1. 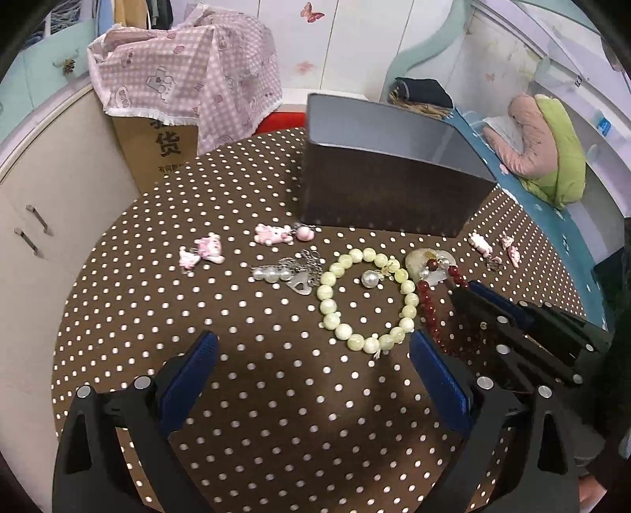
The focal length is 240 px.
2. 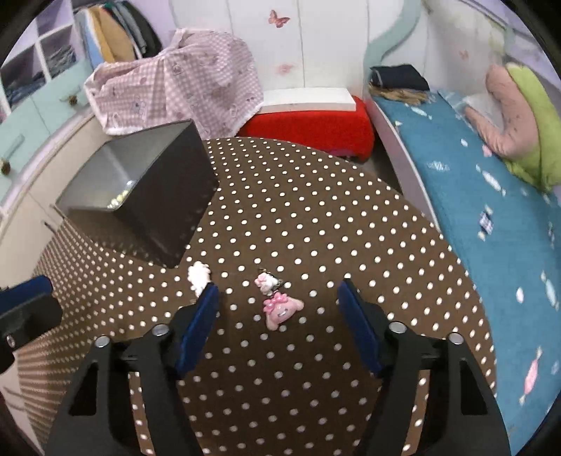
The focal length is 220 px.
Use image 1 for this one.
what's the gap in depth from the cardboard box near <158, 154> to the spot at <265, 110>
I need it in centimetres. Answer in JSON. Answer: {"value_cm": 25}
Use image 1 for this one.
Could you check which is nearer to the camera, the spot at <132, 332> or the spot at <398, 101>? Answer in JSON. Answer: {"value": "spot at <132, 332>"}
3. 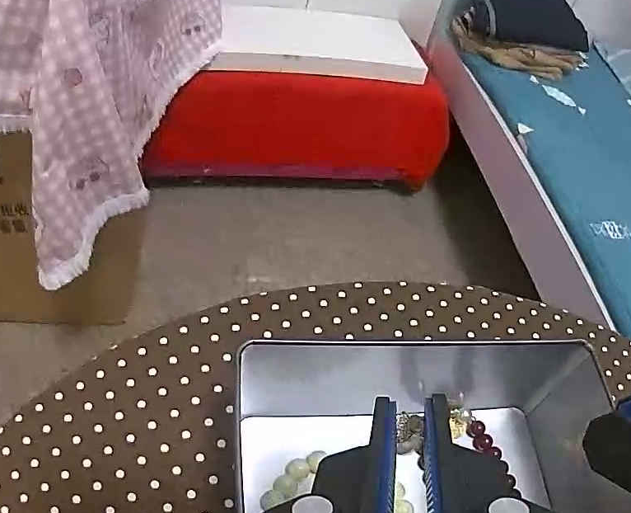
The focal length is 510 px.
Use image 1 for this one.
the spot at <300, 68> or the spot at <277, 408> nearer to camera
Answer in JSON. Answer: {"value": "spot at <277, 408>"}
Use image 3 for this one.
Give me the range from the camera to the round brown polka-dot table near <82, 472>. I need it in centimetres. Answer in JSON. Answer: {"value_cm": 19}
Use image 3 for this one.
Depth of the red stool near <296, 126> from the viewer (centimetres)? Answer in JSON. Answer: {"value_cm": 120}
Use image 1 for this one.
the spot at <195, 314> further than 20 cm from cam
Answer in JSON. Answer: {"value": false}
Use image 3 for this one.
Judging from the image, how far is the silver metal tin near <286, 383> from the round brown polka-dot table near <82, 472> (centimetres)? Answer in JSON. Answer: {"value_cm": 10}
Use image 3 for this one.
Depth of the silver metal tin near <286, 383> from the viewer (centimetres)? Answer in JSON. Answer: {"value_cm": 20}
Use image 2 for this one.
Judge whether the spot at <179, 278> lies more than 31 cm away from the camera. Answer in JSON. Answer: {"value": false}
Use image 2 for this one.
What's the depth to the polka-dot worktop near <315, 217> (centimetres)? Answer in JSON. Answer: {"value_cm": 16}
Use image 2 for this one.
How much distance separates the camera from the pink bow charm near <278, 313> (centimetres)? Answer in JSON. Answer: {"value_cm": 12}
